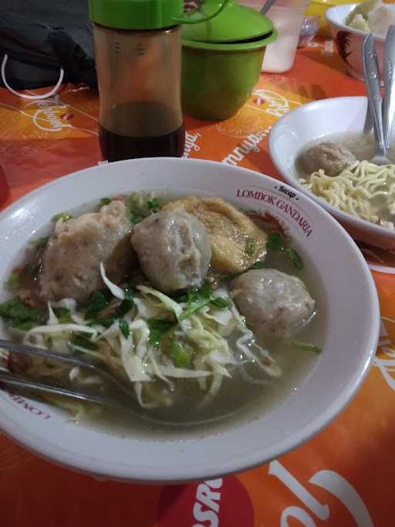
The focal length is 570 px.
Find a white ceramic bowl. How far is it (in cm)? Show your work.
Pixel: (350, 39)
Edge pixels: (332, 7), (362, 79)
Size in pixels = sqrt((362 - 332)^2 + (79 - 7)^2) = 78 px
Physical size: about 8.4 cm
Depth = focal length * physical size / size in pixels = 570 * 8.4 / 78 = 61.4 cm
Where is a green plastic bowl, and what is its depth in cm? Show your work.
Pixel: (220, 76)
Edge pixels: (183, 108), (275, 29)
Size in pixels = sqrt((275 - 183)^2 + (108 - 29)^2) = 121 px
Physical size: about 10.3 cm
Depth = focal length * physical size / size in pixels = 570 * 10.3 / 121 = 48.5 cm
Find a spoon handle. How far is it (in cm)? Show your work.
Pixel: (373, 92)
Edge pixels: (367, 35), (383, 155)
Size in pixels = sqrt((383 - 367)^2 + (155 - 35)^2) = 121 px
Physical size: about 10.7 cm
Depth = focal length * physical size / size in pixels = 570 * 10.7 / 121 = 50.4 cm
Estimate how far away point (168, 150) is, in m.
0.43
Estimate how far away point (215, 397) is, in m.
0.31
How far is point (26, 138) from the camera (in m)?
0.49
